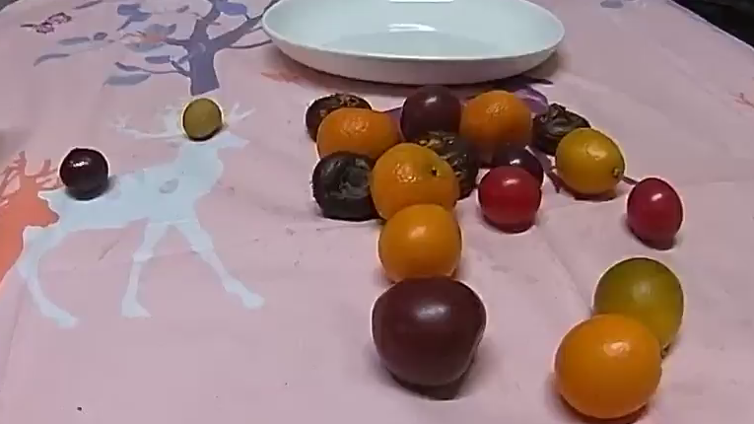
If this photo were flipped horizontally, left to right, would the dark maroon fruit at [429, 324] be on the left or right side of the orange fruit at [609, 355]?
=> Right.
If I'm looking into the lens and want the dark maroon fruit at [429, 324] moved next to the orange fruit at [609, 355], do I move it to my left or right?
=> Left.
